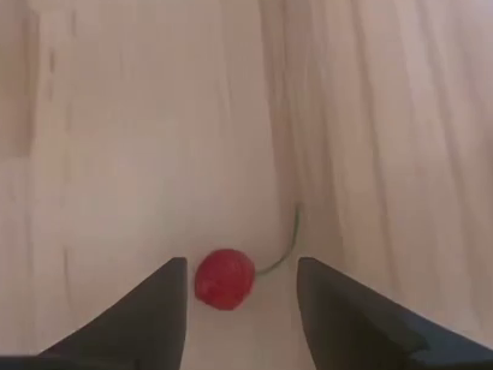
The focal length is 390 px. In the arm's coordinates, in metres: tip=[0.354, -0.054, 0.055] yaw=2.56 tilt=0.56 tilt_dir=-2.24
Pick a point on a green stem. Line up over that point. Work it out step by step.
Green stem: pixel (268, 270)
Where the gripper would land: (228, 273)
Error right in the image ≈ 0.020 m
Error up in the image ≈ 0.001 m
Image right, in the arm's axes = (cos(yaw), sin(yaw)) = (cos(2.56), sin(2.56)) = (-0.836, 0.549)
Image up, in the arm's axes = (-sin(yaw), cos(yaw)) = (-0.549, -0.836)
Move = error right × image right + error up × image up = 0.020 × (-0.836, 0.549) + 0.001 × (-0.549, -0.836) = (-0.017, 0.010) m
Target = tip + move = (0.354, -0.054) + (-0.017, 0.010) = (0.337, -0.044) m
Length of the move = √((-0.017)² + 0.010²) = 0.01972 m
Already lined up (within 0.02 m)? 0.01972 < 0.02, so yes
